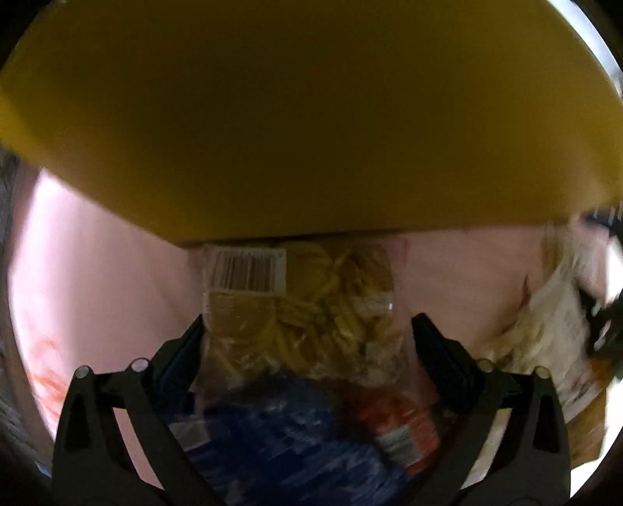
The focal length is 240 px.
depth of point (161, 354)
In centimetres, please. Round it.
7 cm or so.

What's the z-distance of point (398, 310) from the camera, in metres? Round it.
Its depth is about 0.11 m.

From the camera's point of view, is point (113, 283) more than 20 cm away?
no

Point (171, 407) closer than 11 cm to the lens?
yes

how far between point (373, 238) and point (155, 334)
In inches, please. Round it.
Straight line: 5 in.

